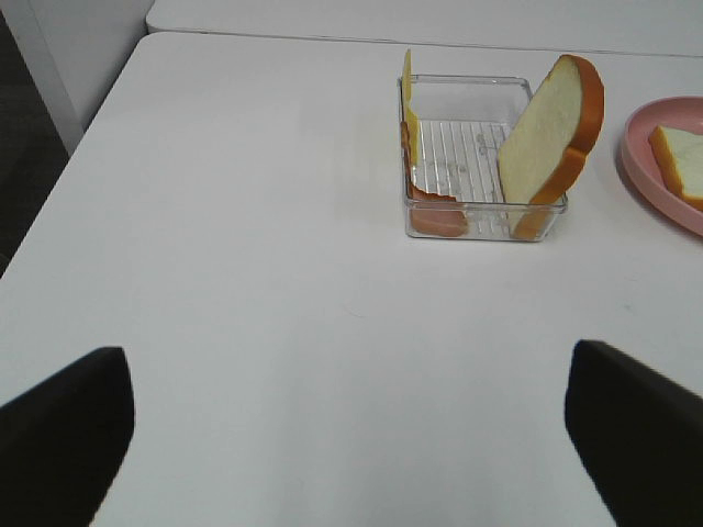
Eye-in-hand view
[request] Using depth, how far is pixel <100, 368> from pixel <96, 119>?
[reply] Taking depth into account, pixel <100, 368> and pixel <96, 119> are 53.4 centimetres apart.
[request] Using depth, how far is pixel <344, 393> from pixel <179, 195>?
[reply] Taking depth into account, pixel <344, 393> and pixel <179, 195> are 24.5 centimetres apart.
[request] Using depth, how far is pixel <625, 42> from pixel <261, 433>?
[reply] Taking depth into account, pixel <625, 42> and pixel <261, 433> are 66.6 centimetres apart.
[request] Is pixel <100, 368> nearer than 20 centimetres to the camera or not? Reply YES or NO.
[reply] YES
